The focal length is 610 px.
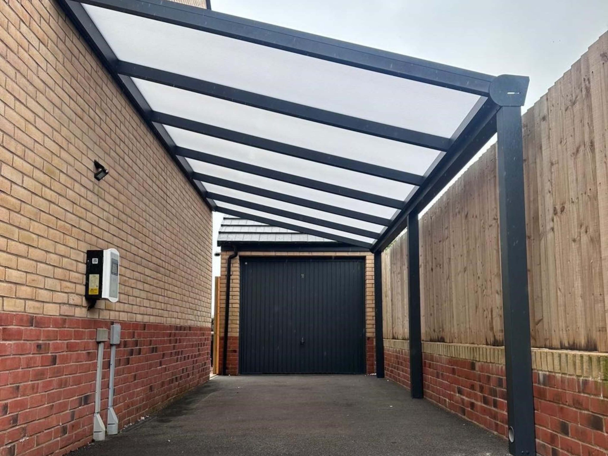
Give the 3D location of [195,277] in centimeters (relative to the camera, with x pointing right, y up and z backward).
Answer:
(-187, -85, -1050)

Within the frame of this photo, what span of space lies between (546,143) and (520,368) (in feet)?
5.33

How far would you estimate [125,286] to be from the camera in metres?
6.24

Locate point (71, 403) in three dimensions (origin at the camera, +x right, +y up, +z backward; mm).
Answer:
(-1800, -1362, -4727)

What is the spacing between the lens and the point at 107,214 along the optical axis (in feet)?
18.8

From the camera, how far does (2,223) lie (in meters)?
3.67

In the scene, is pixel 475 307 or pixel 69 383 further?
pixel 475 307

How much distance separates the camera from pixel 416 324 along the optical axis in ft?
27.9

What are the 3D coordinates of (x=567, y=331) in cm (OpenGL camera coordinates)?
(172, -68, -398)

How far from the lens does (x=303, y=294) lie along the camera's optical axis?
14.1 metres

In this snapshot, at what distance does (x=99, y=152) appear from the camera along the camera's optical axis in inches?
218

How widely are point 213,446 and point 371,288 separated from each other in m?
9.23

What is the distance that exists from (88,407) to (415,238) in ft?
16.8

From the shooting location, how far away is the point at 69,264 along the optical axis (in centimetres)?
472

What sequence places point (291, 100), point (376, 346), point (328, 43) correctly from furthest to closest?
point (376, 346)
point (291, 100)
point (328, 43)

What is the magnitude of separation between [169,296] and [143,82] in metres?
3.16

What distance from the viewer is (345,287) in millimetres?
14164

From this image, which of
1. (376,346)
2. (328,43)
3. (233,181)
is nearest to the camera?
(328,43)

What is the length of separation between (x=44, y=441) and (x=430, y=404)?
485 centimetres

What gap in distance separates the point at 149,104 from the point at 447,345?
14.5 feet

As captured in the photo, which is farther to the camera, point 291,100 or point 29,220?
point 291,100

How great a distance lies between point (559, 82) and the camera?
415 centimetres

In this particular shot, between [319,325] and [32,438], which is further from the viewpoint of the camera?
[319,325]
